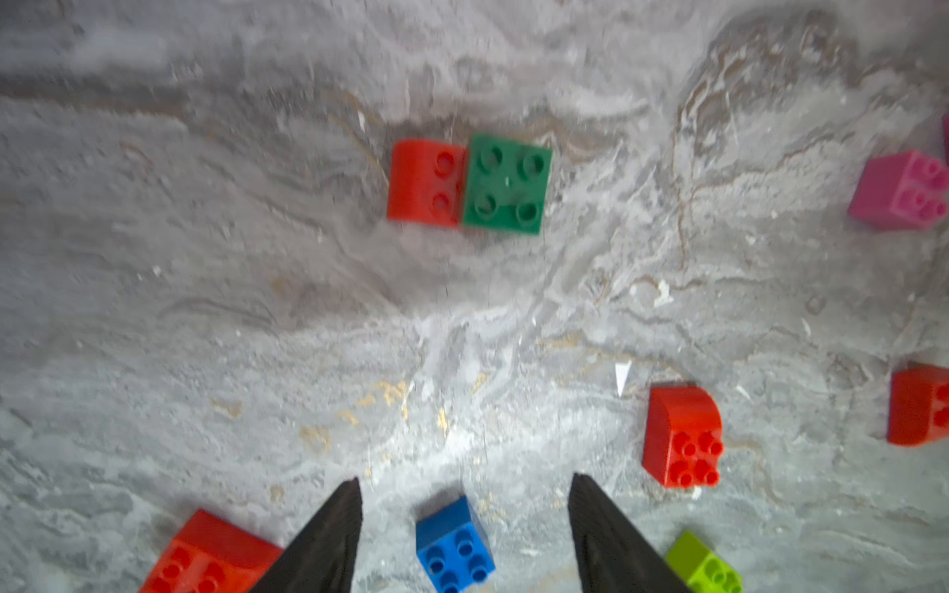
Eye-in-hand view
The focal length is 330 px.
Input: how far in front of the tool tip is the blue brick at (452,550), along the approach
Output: ~1.3 in.
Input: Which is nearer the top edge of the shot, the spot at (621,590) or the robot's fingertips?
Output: The robot's fingertips.
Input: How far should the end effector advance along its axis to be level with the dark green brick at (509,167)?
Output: ~3.0 in.
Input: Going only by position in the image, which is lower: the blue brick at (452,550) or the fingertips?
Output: The blue brick at (452,550).
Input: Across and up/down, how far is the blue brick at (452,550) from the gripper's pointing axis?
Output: 0.2 in left; 3.6 in down.
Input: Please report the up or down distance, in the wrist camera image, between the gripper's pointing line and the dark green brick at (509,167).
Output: 2.9 in up.
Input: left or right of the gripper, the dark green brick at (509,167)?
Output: Right.
